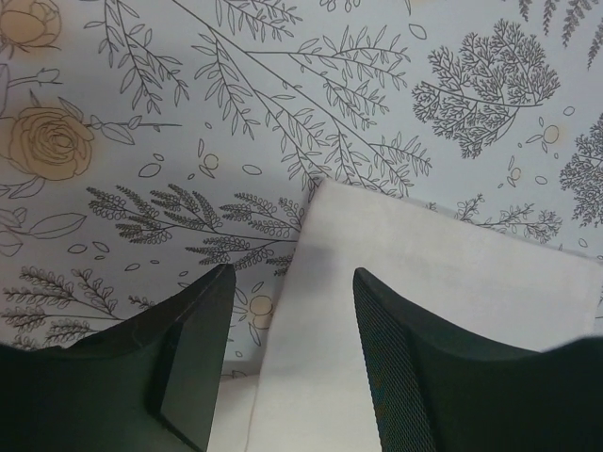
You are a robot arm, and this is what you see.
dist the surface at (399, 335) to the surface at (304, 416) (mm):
127
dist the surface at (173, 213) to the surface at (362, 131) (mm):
85
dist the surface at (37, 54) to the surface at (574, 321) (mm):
294
